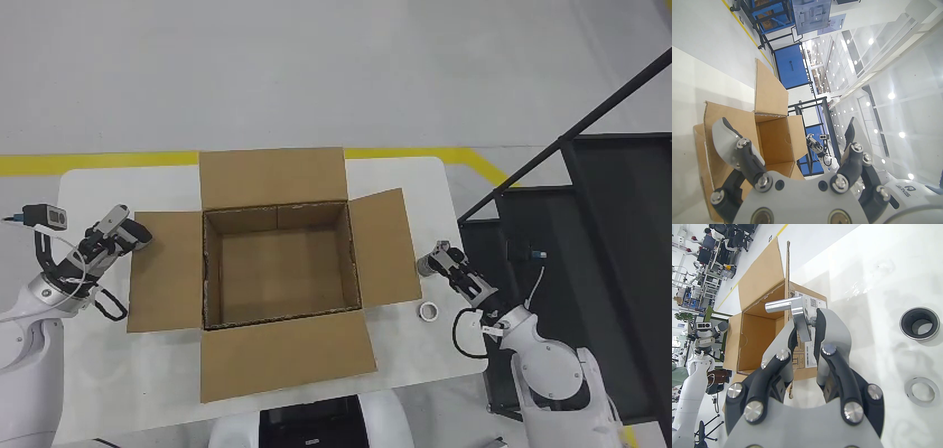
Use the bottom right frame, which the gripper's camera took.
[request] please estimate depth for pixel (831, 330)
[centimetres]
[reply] 9.7 cm
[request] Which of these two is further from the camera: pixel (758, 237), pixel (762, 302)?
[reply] Pixel (758, 237)
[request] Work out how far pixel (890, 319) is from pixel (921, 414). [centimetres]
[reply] 19.0 cm
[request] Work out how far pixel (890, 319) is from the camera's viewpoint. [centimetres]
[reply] 28.1 cm
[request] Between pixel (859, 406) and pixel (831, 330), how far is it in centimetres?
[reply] 5.1 cm
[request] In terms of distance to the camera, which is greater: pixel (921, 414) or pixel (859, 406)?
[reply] Pixel (921, 414)
